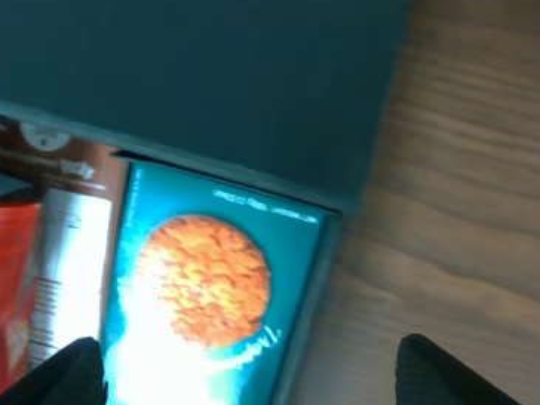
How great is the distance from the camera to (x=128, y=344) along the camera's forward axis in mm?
200

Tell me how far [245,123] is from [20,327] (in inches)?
5.66

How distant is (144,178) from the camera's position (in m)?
0.19

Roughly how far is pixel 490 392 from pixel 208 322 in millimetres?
136

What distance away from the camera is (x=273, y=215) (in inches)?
7.28

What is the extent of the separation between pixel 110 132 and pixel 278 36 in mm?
63

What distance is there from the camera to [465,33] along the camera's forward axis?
20.9cm

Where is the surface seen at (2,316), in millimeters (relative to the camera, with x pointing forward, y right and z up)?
(194, -111, -47)

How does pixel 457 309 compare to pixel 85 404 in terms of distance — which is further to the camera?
pixel 457 309

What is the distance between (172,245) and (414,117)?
12.0 centimetres

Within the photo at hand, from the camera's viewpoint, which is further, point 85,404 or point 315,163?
point 315,163

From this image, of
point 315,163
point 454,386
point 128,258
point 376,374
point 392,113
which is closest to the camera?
point 454,386

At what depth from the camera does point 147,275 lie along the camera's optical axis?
0.635 feet

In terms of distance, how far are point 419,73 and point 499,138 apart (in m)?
0.04

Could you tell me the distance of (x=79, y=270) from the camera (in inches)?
8.51

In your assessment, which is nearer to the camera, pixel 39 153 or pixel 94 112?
pixel 94 112

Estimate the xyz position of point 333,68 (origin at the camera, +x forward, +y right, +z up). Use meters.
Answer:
(0.154, 0.020, 0.043)

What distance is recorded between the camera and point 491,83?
0.21 metres

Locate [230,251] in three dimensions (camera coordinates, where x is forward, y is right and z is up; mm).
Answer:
(188, -16, -19)

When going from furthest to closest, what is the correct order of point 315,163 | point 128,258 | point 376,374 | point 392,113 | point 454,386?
point 376,374, point 392,113, point 128,258, point 315,163, point 454,386

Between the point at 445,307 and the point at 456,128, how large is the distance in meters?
0.08

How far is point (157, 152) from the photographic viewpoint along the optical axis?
0.491ft

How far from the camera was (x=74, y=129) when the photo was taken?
152mm
